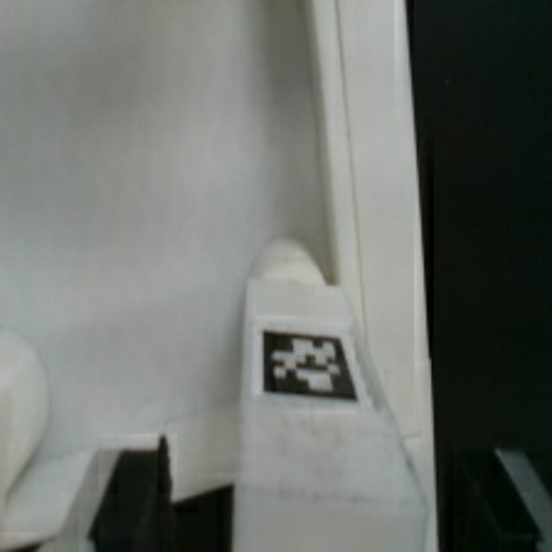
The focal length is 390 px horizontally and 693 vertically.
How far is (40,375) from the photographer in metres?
0.16

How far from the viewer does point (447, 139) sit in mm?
155

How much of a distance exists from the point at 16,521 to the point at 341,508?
0.455 ft

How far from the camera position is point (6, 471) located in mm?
137

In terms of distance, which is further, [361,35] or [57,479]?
[57,479]

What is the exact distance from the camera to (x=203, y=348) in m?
0.16

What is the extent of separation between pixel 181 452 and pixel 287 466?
92 mm

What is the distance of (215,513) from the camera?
170 millimetres

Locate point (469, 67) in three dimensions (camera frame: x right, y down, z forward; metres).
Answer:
(0.074, -0.045, 0.152)

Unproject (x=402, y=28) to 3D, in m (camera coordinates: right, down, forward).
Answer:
(0.038, -0.043, 0.121)

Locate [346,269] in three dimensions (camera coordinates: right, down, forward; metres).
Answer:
(0.022, 0.000, 0.132)

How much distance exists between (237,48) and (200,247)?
45 mm

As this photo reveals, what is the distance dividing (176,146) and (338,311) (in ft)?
0.25

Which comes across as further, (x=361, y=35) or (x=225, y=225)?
(x=225, y=225)

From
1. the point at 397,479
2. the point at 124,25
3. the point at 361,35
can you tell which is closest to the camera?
the point at 397,479

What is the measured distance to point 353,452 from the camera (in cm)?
7.2

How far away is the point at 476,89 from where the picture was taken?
0.15m

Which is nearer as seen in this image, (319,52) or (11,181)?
(319,52)

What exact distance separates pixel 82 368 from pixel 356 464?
0.425 ft

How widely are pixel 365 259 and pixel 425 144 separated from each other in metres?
0.04

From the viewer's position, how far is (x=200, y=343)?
16.0 cm

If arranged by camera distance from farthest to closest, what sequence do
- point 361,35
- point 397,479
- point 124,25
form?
point 124,25
point 361,35
point 397,479

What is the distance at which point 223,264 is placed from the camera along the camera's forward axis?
0.16 meters
